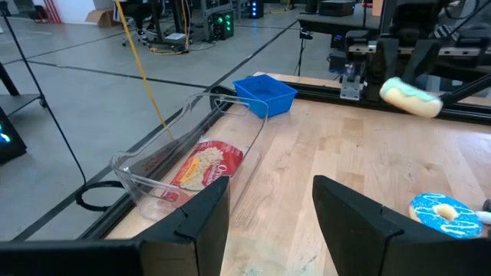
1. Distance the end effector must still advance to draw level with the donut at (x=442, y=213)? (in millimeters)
196
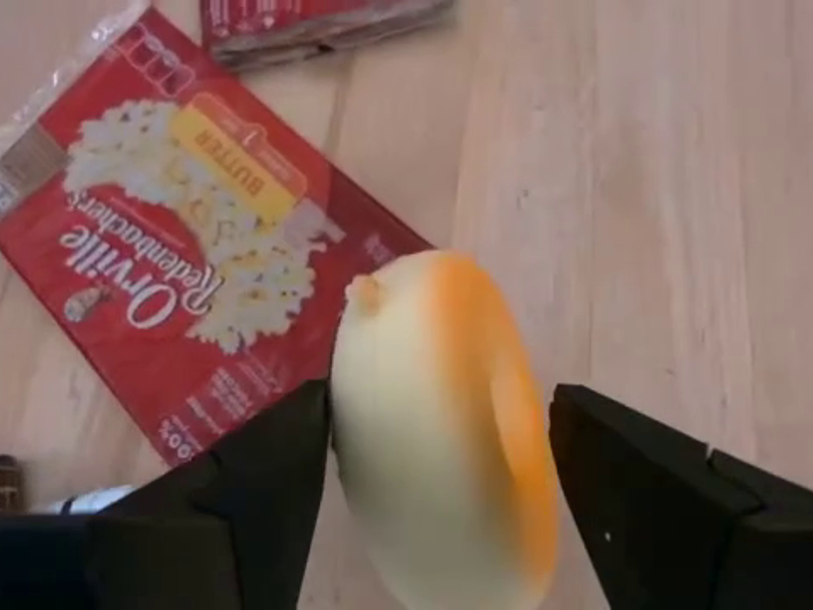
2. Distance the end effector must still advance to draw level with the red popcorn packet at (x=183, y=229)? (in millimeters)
86
